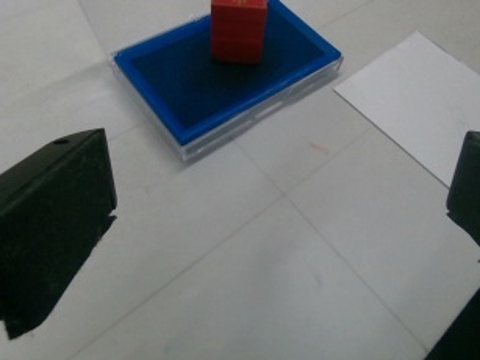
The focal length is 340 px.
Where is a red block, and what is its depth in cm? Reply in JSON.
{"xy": [236, 25], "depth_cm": 20.3}
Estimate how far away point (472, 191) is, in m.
0.081
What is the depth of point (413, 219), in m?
0.200
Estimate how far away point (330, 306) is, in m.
0.172
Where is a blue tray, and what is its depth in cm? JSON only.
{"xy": [185, 102], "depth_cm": 20.7}
